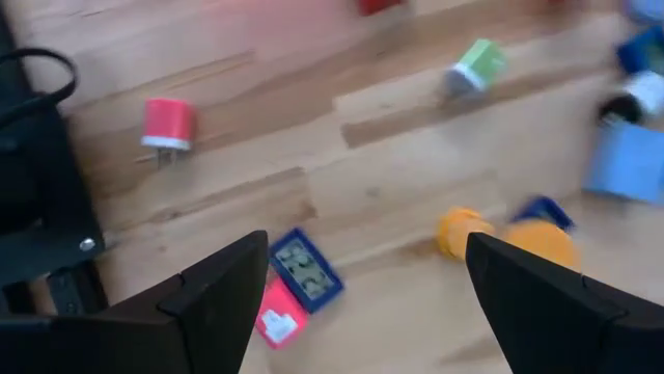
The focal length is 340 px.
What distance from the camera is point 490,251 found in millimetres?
89

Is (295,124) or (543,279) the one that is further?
(295,124)

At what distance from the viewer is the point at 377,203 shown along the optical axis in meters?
0.28

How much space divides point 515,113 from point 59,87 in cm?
36.9

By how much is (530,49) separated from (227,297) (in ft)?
1.03

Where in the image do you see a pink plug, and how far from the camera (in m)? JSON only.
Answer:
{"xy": [169, 124], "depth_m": 0.239}

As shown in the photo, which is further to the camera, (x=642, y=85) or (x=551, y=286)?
(x=642, y=85)

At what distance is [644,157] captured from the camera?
0.26m

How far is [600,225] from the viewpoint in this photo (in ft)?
0.94

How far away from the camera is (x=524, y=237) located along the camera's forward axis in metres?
0.18

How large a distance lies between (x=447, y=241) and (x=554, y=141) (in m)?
0.13

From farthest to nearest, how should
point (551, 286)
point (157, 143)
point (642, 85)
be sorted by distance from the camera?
point (642, 85)
point (157, 143)
point (551, 286)

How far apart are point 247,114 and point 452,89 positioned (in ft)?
0.56

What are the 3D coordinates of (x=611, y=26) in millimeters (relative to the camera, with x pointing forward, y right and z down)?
(283, 236, -139)

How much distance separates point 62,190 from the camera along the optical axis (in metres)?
0.24

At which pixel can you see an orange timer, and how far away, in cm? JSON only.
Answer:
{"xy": [546, 242], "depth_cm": 18.4}

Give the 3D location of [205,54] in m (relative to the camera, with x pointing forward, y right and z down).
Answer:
(0.267, -0.102, -0.108)

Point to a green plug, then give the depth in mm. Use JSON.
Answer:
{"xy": [474, 68], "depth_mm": 247}

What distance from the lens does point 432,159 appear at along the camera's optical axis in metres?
0.28

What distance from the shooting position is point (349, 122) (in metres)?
0.27

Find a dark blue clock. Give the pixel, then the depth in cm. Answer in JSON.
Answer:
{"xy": [306, 271], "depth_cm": 26.5}
